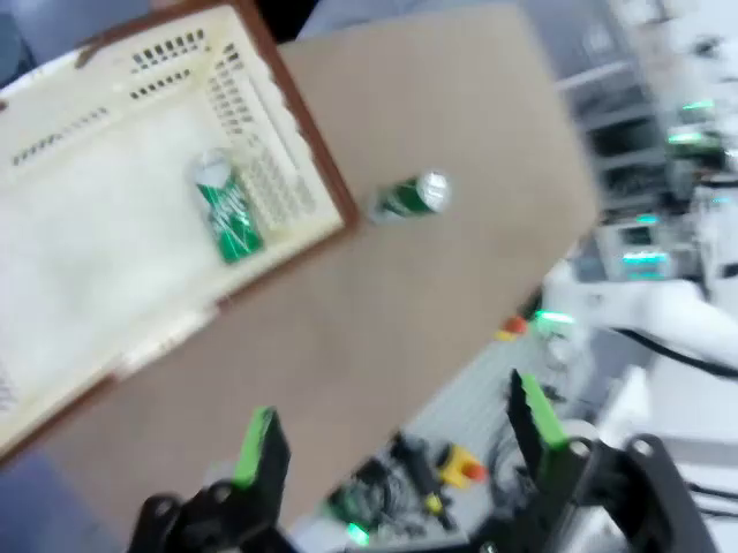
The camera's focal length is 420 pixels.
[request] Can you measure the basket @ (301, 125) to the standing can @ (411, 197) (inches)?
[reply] Approximately 8.4 inches.
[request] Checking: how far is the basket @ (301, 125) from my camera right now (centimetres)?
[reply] 33.3 centimetres or so.
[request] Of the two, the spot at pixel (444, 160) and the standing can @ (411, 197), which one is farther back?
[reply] the spot at pixel (444, 160)
